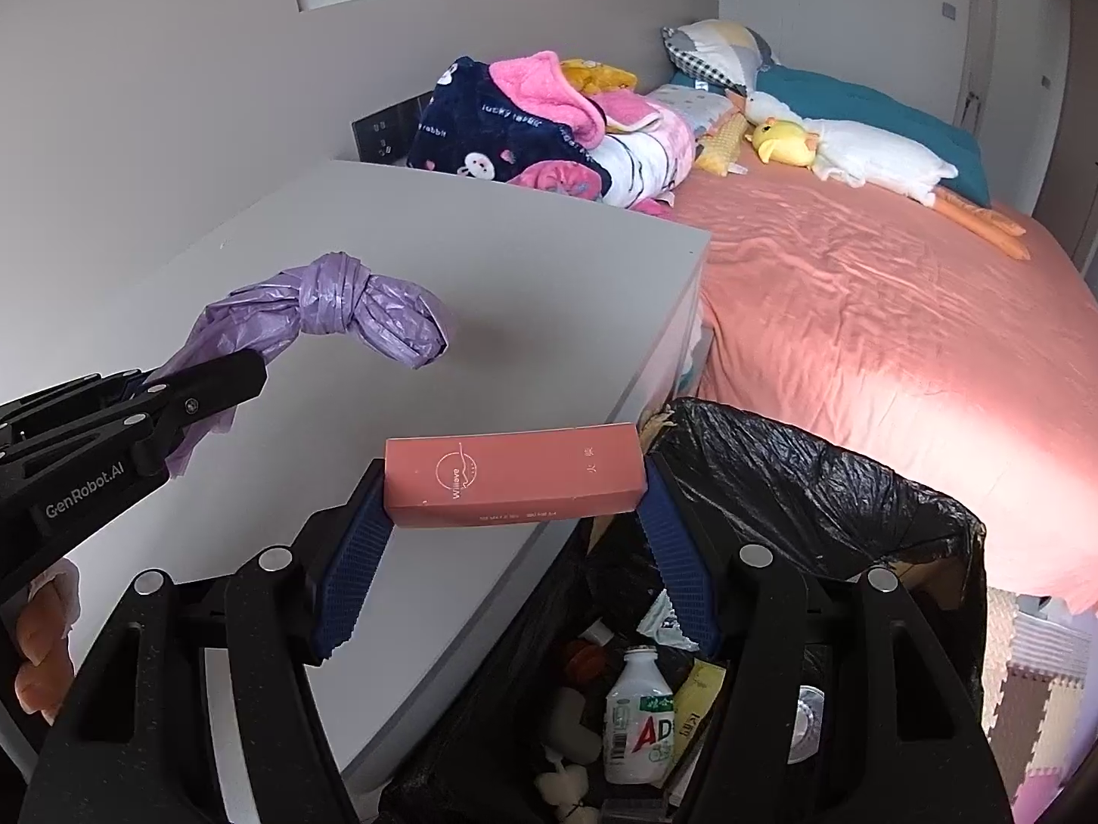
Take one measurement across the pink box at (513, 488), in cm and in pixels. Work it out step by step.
Actual size ~ 2.3 cm
Endpoints: (510, 433), (516, 523)
Apparent size = sqrt((516 - 510)**2 + (523 - 433)**2) = 90 px
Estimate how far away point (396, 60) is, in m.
0.57
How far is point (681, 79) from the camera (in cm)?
152.5
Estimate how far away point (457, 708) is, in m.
0.20
